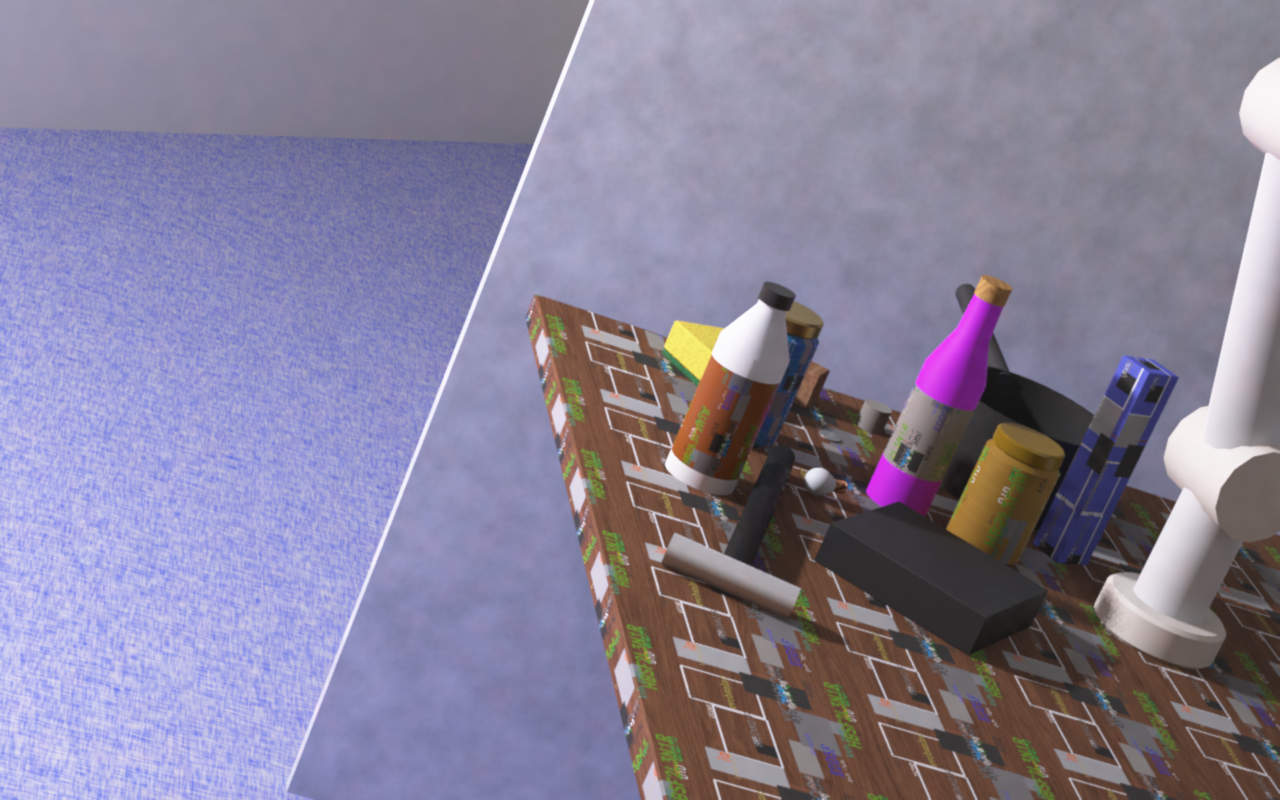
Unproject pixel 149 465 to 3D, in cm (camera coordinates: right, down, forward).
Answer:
(-69.3, 9.3, 369.5)

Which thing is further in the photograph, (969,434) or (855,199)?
(855,199)

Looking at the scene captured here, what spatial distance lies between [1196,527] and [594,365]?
577 mm

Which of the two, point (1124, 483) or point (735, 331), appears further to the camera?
point (1124, 483)

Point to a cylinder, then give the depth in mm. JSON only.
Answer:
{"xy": [873, 416], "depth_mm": 2596}

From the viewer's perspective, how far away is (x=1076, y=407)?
103.18 inches

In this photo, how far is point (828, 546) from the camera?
7.271 feet

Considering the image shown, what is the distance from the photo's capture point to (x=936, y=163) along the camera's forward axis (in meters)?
2.830

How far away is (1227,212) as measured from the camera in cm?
289.6

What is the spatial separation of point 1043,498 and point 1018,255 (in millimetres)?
578

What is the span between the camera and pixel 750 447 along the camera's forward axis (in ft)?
7.480

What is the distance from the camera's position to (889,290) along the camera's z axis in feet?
9.453

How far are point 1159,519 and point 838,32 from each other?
2.000 feet

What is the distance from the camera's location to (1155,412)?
2.426 metres

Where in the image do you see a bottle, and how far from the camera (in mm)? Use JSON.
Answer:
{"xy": [940, 406], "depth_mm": 2377}

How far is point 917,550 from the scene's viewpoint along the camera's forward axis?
223.0 cm

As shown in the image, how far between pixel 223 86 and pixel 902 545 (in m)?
3.211

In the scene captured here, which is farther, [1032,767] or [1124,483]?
[1124,483]

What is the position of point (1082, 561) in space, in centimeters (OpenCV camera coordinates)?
(41.9, 15.3, 247.7)
